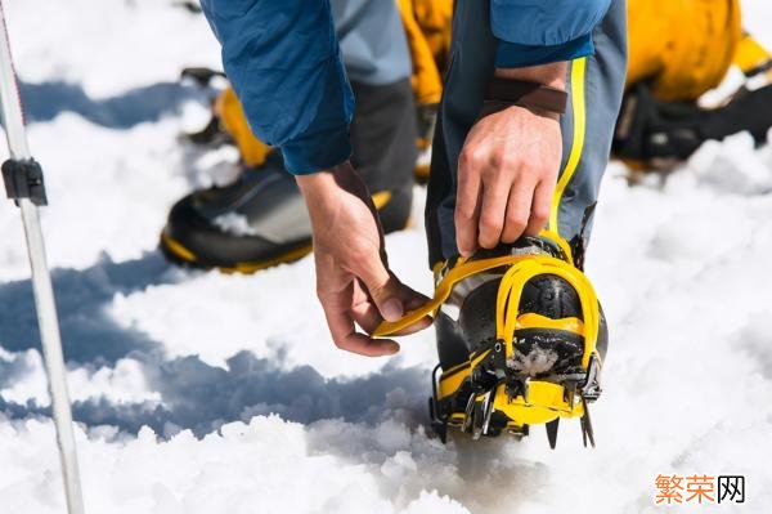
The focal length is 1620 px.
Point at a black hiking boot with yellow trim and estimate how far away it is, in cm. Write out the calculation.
Position in the image: (515, 340)
Endpoints: (494, 433), (543, 232)
Size in pixels = sqrt((543 - 494)**2 + (433 - 232)**2) = 207 px
Real size ~ 15.7 cm
Depth = focal length * real size / size in pixels = 1620 * 15.7 / 207 = 122.9 cm
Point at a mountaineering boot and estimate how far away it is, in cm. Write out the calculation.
Position in the image: (277, 197)
Endpoints: (166, 254), (416, 128)
Size in pixels = sqrt((416 - 166)**2 + (254 - 128)**2) = 280 px
Real size ~ 31.2 cm
Depth = focal length * real size / size in pixels = 1620 * 31.2 / 280 = 180.5 cm
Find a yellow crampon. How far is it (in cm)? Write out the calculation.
Position in the image: (497, 354)
Endpoints: (499, 432), (543, 231)
Size in pixels = sqrt((543 - 499)**2 + (432 - 231)**2) = 206 px
Real size ~ 15.6 cm
Depth = focal length * real size / size in pixels = 1620 * 15.6 / 206 = 122.7 cm
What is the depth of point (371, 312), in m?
1.347
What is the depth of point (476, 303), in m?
1.261
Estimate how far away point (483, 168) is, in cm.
120.4
